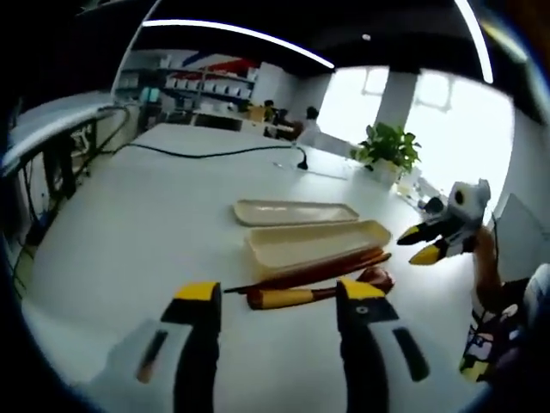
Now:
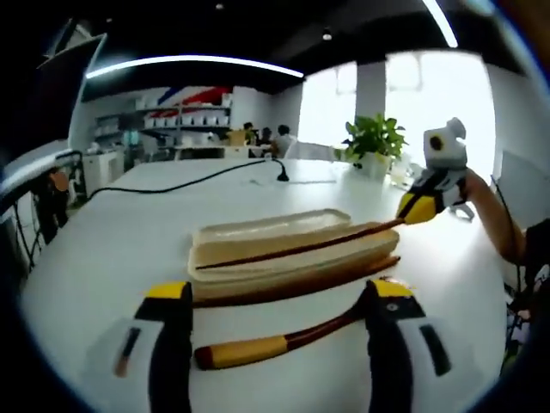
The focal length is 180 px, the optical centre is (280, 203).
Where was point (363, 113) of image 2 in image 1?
[384, 119]
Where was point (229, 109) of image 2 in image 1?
[252, 83]
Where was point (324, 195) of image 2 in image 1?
[336, 190]
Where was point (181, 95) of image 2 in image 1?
[207, 61]
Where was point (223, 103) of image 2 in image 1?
[249, 77]
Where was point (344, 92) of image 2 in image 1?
[370, 93]
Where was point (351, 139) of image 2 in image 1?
[369, 143]
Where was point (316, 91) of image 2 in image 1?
[343, 85]
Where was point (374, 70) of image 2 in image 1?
[404, 80]
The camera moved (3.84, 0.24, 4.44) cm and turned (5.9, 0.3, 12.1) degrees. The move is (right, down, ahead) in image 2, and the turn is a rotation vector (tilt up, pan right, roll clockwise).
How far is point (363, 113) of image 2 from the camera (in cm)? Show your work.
Match in image 1: (384, 119)
Lens distortion: too large to triangulate
Estimated depth: about 255.3 cm
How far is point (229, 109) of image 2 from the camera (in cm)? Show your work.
Match in image 1: (252, 83)
Lens distortion: too large to triangulate
Estimated depth: about 442.2 cm
